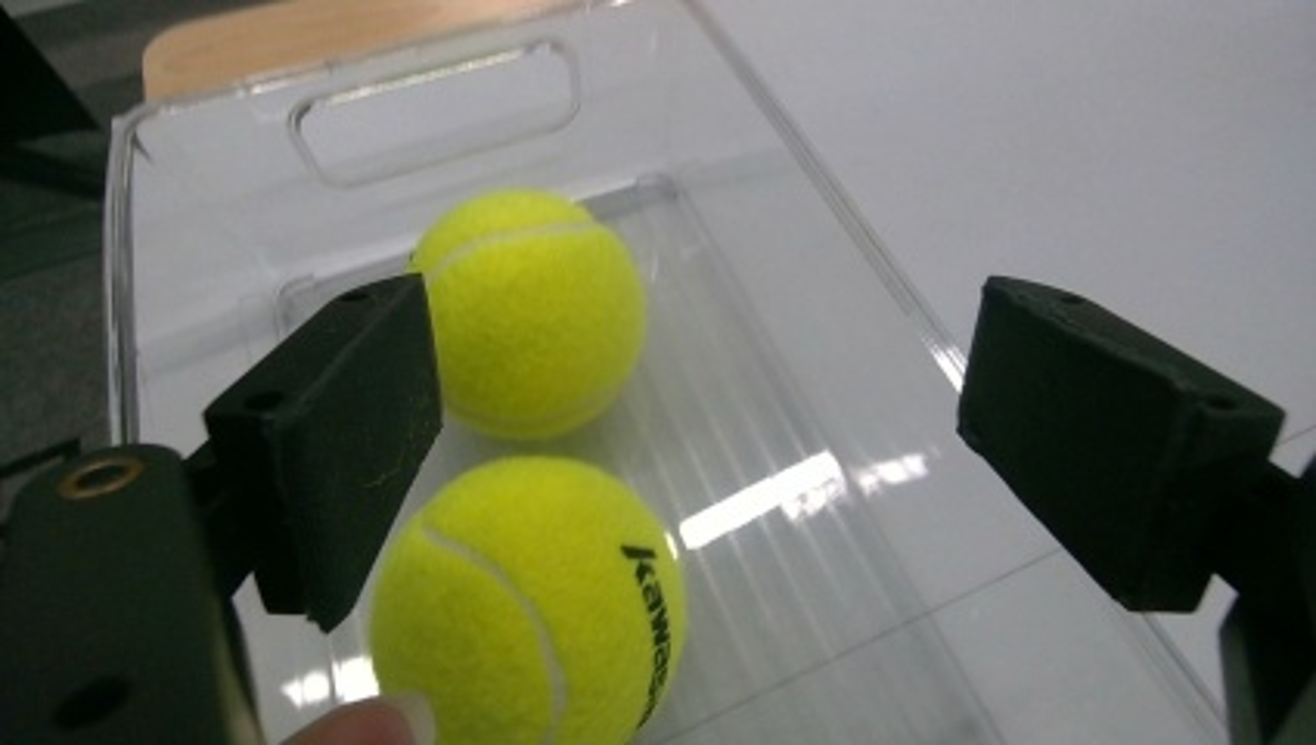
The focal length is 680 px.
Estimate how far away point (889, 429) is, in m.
0.209
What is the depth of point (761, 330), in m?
0.228
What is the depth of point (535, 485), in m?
0.134
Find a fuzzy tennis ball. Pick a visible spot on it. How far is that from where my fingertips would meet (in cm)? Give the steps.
Where the fingertips would meet: pixel (687, 343), depth ≈ 10.8 cm
Fuzzy tennis ball: pixel (529, 268), depth ≈ 16.4 cm
Forward = object depth - fingertip depth = 16.4 - 10.8 = 5.6 cm
Right of the fingertips ≈ -3.6 cm
Down from the fingertips ≈ -2.1 cm
Straight-line distance = √(forward² + right² + down²) = √(5.6² + (-3.6)² + (-2.1)²) = 7.0 cm
